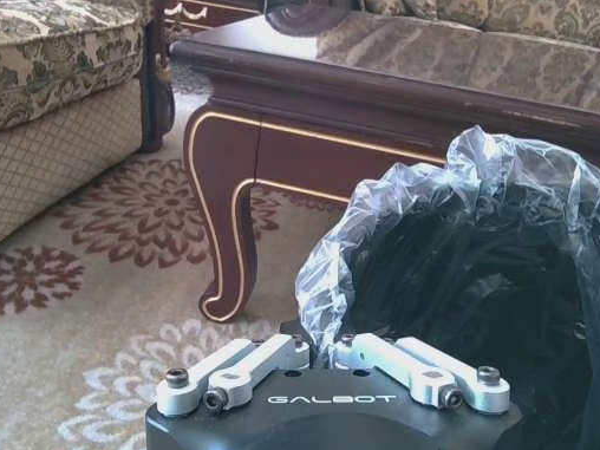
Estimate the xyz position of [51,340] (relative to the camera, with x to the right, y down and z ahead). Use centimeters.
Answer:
(-43.5, 20.3, 80.4)

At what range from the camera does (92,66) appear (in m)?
1.013

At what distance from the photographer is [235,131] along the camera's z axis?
0.701m

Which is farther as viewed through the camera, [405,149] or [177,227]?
[177,227]

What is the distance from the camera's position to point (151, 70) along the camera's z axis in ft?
4.458

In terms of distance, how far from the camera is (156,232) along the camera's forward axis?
3.735 feet

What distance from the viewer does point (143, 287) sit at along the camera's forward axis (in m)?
0.961

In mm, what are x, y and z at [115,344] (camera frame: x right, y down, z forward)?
(-328, 212, 820)

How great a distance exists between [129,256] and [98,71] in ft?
1.398

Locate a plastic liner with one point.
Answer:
(504, 275)

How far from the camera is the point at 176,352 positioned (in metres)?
0.824

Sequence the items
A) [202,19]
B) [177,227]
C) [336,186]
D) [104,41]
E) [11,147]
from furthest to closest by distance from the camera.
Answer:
[202,19] → [177,227] → [104,41] → [11,147] → [336,186]

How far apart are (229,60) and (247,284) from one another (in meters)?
0.404

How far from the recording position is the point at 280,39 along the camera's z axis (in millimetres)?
709

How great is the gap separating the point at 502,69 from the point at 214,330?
0.682m

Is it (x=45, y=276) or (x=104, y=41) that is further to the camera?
(x=104, y=41)

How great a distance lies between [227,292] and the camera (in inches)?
33.97

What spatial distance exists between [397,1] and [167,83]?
36.19 inches
